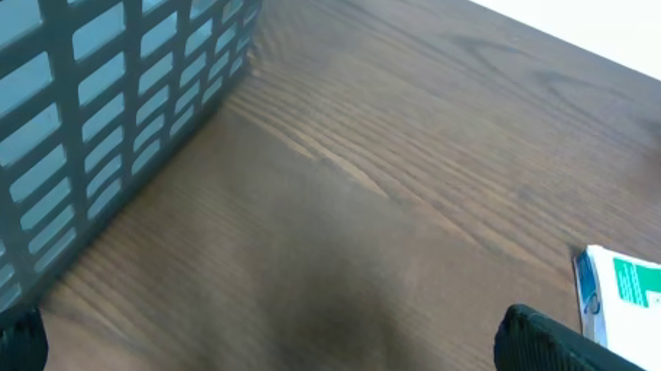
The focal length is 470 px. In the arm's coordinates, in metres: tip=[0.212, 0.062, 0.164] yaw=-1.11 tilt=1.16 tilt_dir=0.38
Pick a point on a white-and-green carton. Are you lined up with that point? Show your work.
White-and-green carton: pixel (626, 287)
Spot straight below the gripper: below the image
Error right in the image ≈ 0.265 m
Error up in the image ≈ 0.100 m
Image right, in the arm's axes = (cos(yaw), sin(yaw)) = (cos(-1.11), sin(-1.11)) = (0.445, -0.896)
Image up, in the arm's axes = (-sin(yaw), cos(yaw)) = (0.896, 0.445)
Move = error right × image right + error up × image up = 0.265 × (0.445, -0.896) + 0.100 × (0.896, 0.445) = (0.208, -0.193) m
Target = tip + move = (0.212, 0.062) + (0.208, -0.193) = (0.420, -0.131) m
Distance to move = √(0.208² + (-0.193)²) = 0.284 m
Lined up (within 0.02 m)? 0.284 ≥ 0.02, so no
